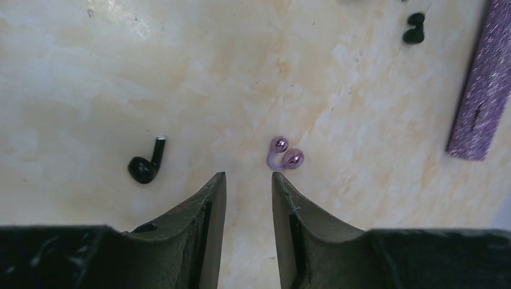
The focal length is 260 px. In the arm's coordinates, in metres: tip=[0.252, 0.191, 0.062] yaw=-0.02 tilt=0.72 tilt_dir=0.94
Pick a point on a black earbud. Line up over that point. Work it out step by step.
Black earbud: pixel (143, 168)
Spot straight below the gripper: (219, 156)
Gap right in the image ≈ -0.053 m
Gap up in the image ≈ 0.003 m
Image right, in the arm's axes = (cos(yaw), sin(yaw)) = (cos(-0.02), sin(-0.02)) = (1.000, -0.020)
Image up, in the arm's axes = (-sin(yaw), cos(yaw)) = (0.020, 1.000)
Move = gap right · image right + gap up · image up = -0.053 · (1.000, -0.020) + 0.003 · (0.020, 1.000) = (-0.053, 0.004) m
Goal = tip + move = (0.252, 0.191) + (-0.053, 0.004) = (0.199, 0.195) m
Distance to move = √((-0.053)² + 0.004²) = 0.053 m
Lined up before the move (within 0.02 m)? 0.053 ≥ 0.02, so no
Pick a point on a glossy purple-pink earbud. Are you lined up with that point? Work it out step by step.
Glossy purple-pink earbud: pixel (279, 144)
Spot straight below the gripper: (219, 156)
Gap right in the image ≈ 0.049 m
Gap up in the image ≈ 0.004 m
Image right, in the arm's axes = (cos(yaw), sin(yaw)) = (cos(-0.02), sin(-0.02)) = (1.000, -0.020)
Image up, in the arm's axes = (-sin(yaw), cos(yaw)) = (0.020, 1.000)
Move = gap right · image right + gap up · image up = 0.049 · (1.000, -0.020) + 0.004 · (0.020, 1.000) = (0.049, 0.003) m
Goal = tip + move = (0.252, 0.191) + (0.049, 0.003) = (0.301, 0.194) m
Distance to move = √(0.049² + 0.003²) = 0.049 m
Lined up (within 0.02 m)? 0.049 ≥ 0.02, so no
